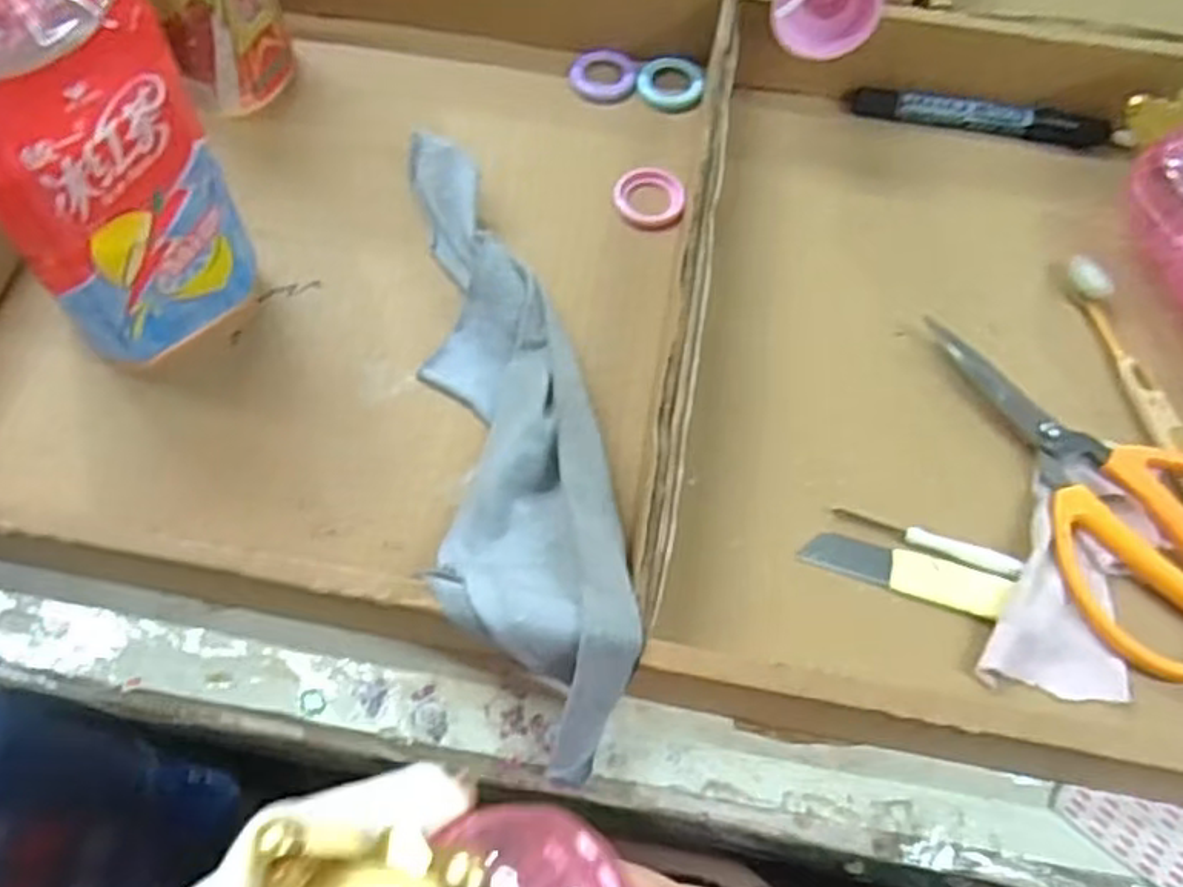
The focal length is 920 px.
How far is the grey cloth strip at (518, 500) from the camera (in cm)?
40.8
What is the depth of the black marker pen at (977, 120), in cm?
50.4
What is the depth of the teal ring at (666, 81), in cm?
52.3
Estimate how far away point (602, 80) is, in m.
0.524
